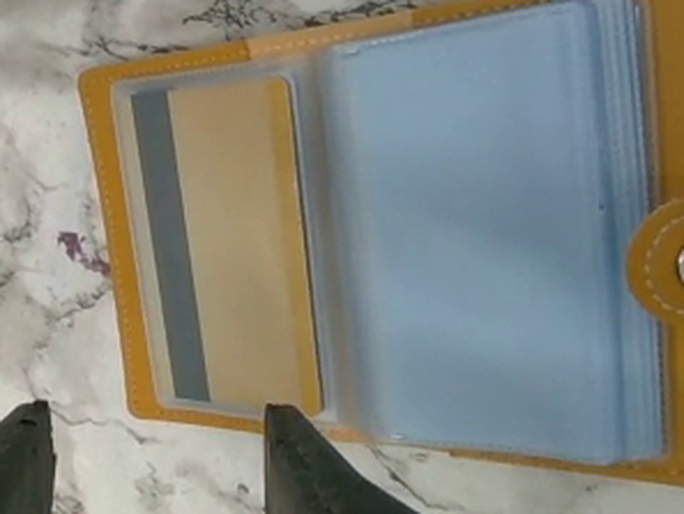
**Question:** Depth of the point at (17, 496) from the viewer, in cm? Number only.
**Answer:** 11.1

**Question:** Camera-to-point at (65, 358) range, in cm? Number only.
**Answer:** 28.8

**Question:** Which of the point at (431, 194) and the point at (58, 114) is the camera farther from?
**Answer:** point at (58, 114)

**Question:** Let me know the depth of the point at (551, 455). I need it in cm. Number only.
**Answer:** 20.2

